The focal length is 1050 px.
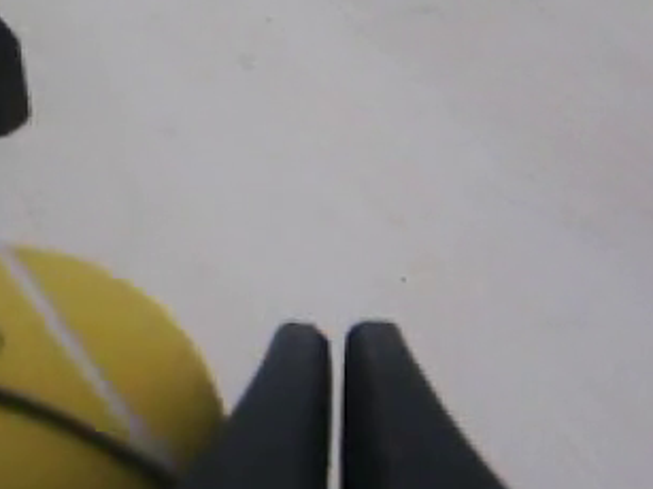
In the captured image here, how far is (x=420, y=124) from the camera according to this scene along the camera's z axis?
352 mm

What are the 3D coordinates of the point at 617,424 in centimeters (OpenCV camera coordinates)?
(7.4, 4.5, 27.2)

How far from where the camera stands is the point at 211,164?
1.156ft

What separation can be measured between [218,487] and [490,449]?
0.646 feet

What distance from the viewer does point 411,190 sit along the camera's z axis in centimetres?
33.2

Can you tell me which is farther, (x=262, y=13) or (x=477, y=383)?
(x=262, y=13)

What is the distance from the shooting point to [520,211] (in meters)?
0.321

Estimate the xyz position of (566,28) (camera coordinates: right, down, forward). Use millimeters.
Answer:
(87, -78, 374)

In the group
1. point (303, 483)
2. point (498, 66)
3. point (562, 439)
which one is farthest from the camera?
point (498, 66)

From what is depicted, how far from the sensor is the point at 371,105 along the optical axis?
0.361 metres

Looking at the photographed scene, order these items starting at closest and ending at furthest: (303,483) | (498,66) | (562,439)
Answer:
(303,483) → (562,439) → (498,66)

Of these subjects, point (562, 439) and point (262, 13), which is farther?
point (262, 13)

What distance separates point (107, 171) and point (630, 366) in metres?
0.181

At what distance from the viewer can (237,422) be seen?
0.310 ft

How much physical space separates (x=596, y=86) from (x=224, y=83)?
0.433 ft

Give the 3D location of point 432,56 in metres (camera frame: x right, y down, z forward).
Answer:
(0.039, -0.068, 0.373)

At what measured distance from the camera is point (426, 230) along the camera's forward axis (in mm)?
321

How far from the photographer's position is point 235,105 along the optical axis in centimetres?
37.1

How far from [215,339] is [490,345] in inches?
3.06

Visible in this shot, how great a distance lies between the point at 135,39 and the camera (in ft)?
1.322

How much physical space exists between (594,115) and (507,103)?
2.9cm

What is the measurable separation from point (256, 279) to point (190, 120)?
0.258 ft

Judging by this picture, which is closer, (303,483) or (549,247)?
(303,483)
